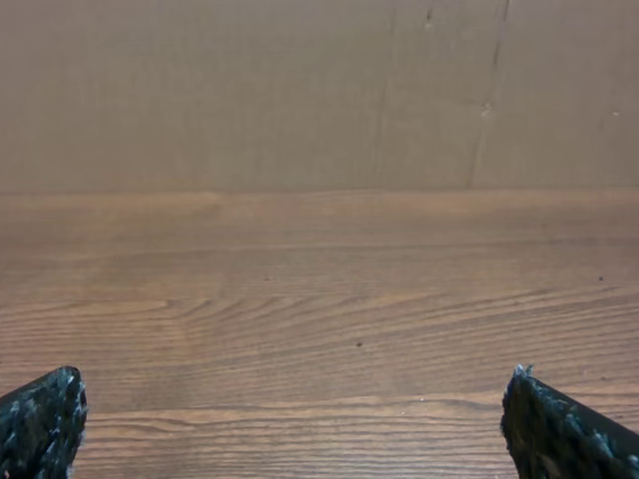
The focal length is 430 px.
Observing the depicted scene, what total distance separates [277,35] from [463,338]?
412mm

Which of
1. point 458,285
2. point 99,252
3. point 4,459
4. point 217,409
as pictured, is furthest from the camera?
point 99,252

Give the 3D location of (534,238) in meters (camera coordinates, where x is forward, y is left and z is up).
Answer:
(0.525, -0.256, 0.001)

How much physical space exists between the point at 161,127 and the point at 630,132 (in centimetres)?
67.5

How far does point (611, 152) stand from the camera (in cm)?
66.5

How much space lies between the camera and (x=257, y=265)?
453 mm

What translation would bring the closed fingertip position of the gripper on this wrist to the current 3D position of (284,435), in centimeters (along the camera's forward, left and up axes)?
(18.4, 1.8, -9.4)

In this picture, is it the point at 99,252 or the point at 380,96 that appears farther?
the point at 380,96

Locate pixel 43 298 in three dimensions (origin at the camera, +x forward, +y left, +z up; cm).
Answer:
(39.0, 25.7, -5.5)

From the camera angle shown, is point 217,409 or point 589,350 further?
point 589,350

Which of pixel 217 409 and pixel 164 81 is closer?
pixel 217 409

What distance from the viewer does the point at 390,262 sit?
0.47 metres

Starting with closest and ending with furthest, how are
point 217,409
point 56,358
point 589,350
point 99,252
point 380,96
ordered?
1. point 217,409
2. point 56,358
3. point 589,350
4. point 99,252
5. point 380,96

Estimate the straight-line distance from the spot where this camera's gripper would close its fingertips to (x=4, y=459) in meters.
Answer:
0.05

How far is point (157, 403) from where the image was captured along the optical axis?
296mm

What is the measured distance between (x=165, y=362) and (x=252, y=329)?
75 mm

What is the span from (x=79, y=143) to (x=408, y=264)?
0.45 metres

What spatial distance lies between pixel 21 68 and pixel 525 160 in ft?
2.27

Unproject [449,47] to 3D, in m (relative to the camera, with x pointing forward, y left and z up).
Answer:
(0.566, -0.168, 0.249)

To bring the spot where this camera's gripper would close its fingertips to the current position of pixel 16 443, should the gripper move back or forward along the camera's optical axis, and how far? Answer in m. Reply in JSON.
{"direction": "back", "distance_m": 0.024}

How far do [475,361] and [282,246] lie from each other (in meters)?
0.23

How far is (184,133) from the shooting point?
0.57m

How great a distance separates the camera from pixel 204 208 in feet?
1.86

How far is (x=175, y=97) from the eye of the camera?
55.2 centimetres

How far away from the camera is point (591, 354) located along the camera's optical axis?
35.9 centimetres

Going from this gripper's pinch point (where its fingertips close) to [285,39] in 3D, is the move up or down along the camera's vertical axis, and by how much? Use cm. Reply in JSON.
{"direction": "up", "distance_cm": 28.3}

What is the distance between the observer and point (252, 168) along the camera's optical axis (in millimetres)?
608
